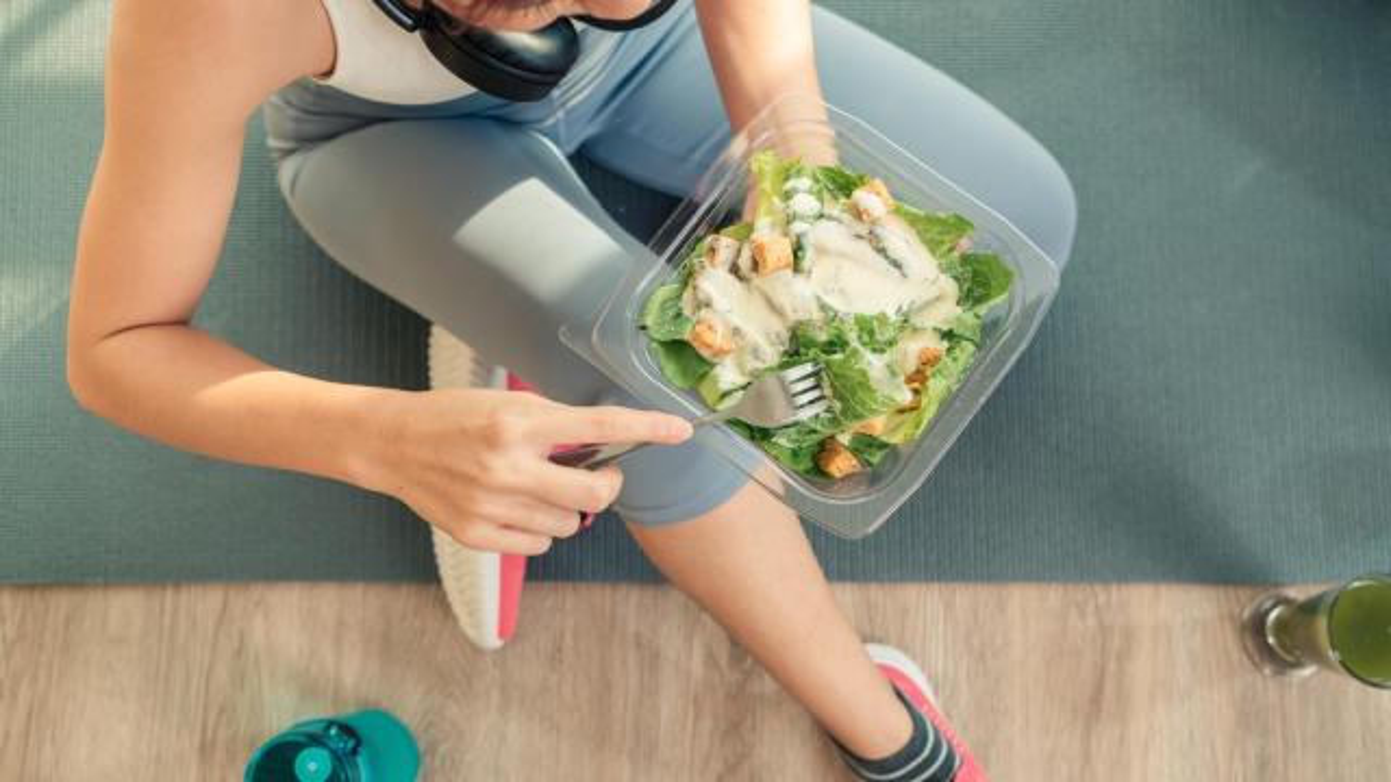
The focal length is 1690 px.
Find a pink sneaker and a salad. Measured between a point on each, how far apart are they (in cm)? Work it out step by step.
Pink sneaker: at (461, 563), depth ≈ 118.9 cm
Salad: at (829, 309), depth ≈ 88.5 cm
Difference across the image ≈ 28.6 cm
Depth difference = 118.9 - 88.5 = 30.4 cm
Distance = √(difference across the image² + depth difference²) = √(28.6² + 30.4²) = 41.7 cm
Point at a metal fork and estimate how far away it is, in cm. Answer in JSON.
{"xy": [748, 409], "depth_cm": 91.0}
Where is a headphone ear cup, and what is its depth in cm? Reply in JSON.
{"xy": [503, 55], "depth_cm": 87.5}
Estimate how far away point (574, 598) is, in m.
1.248
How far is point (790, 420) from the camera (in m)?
0.906
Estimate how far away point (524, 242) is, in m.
0.970
